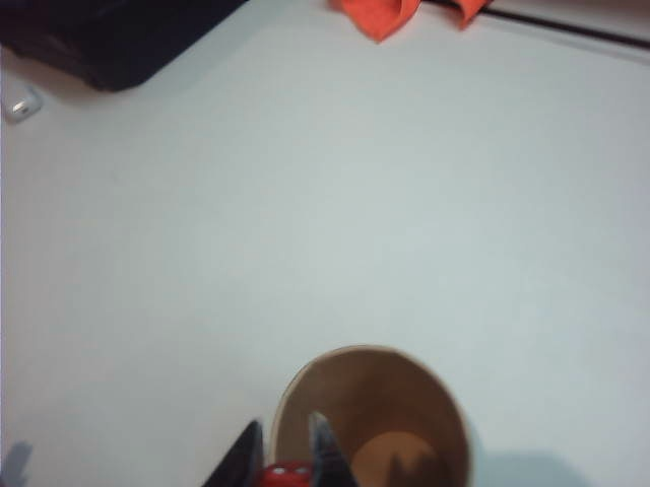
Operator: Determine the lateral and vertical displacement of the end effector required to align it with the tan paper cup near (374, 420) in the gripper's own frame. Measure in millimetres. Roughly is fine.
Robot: 29 millimeters to the right / 123 millimeters down
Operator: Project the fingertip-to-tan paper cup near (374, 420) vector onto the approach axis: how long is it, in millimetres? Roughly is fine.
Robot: 95 millimeters
